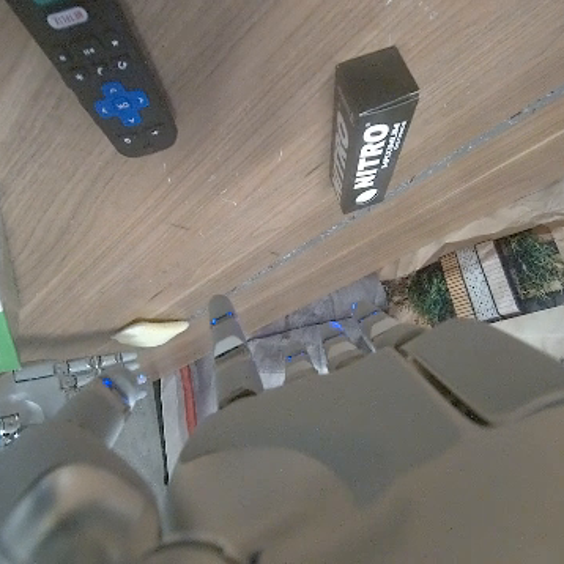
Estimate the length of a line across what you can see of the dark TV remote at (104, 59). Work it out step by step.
True size ≈ 4.2 cm
Edges: (68, 86), (135, 37)
Size in the image = √((135 - 68)² + (86 - 37)²) = 83 px
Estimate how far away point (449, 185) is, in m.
0.458
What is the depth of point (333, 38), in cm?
21.9
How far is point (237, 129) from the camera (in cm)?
26.5
